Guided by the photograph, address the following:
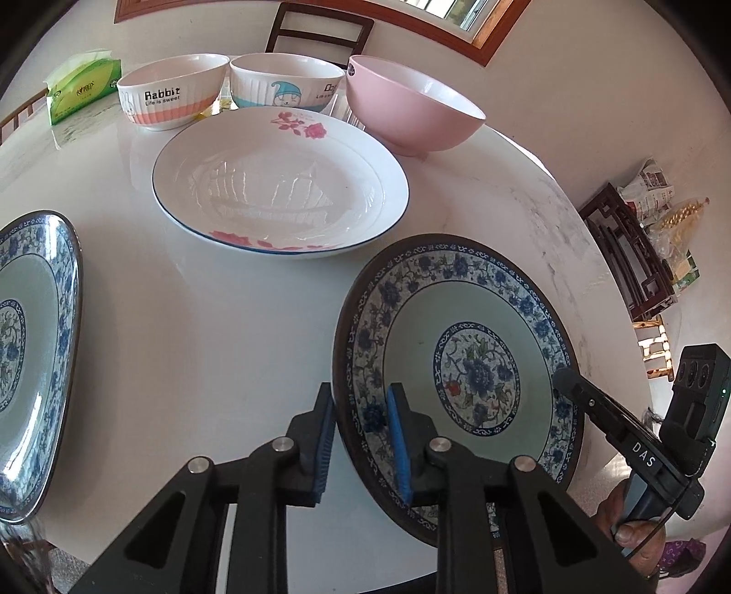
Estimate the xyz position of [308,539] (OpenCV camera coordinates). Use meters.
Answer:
(-0.023, 0.100, 0.094)

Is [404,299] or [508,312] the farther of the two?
[508,312]

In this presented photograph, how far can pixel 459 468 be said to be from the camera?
0.068 meters

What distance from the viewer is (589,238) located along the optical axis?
435 millimetres

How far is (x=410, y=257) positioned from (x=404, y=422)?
0.337ft

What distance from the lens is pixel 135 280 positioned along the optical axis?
0.116 m

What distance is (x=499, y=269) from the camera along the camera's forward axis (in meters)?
0.191

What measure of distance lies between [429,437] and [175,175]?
0.642 ft

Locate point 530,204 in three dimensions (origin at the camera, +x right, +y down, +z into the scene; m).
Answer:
(0.256, -0.168, 0.343)

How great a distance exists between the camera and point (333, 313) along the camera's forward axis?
0.490 feet

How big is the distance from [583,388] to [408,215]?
18.8 centimetres

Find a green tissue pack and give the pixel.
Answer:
(84, 91)

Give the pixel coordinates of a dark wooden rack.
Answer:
(630, 256)

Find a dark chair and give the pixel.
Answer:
(316, 37)

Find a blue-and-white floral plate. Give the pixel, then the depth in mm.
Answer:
(461,365), 158 mm

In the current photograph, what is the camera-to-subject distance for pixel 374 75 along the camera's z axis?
0.166m

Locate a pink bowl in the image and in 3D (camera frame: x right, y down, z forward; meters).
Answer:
[410,109], at (0.042, -0.170, 0.183)

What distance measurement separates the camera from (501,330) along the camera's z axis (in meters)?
0.181

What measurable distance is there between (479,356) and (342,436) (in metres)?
0.105

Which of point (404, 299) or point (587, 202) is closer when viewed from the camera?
point (404, 299)

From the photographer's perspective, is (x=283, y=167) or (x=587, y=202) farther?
(x=587, y=202)

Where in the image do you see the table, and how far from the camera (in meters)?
(205, 342), 0.119 meters

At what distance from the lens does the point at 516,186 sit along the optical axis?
1.175 ft
